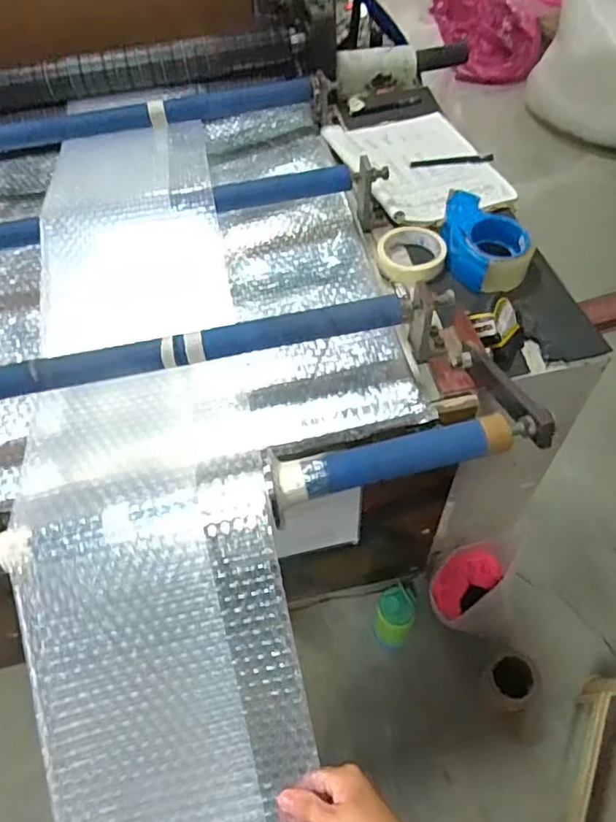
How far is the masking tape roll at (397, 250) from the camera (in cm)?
80.4
